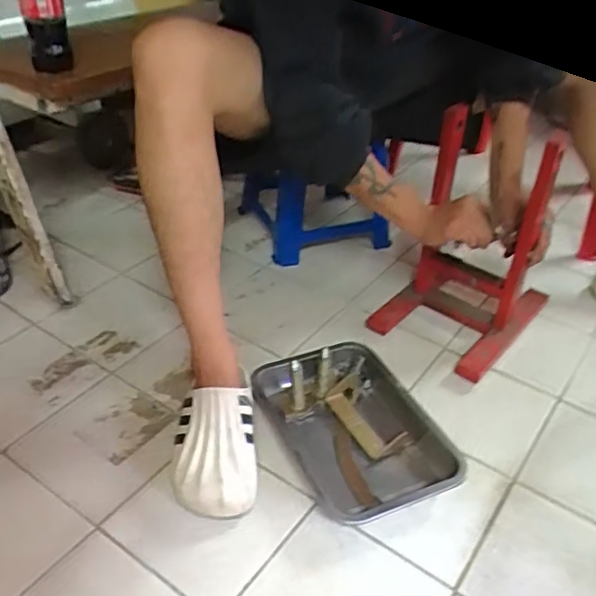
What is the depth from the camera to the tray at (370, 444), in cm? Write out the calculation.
Edge pixels: (309, 351), (406, 506)
Physical size across the line of sight ≈ 26.9 cm
Apparent size = sqrt((406 - 309)^2 + (506 - 351)^2) = 183 px
Focal length ≈ 630 px
Depth = focal length * physical size / apparent size = 630 * 26.9 / 183 = 92.6 cm
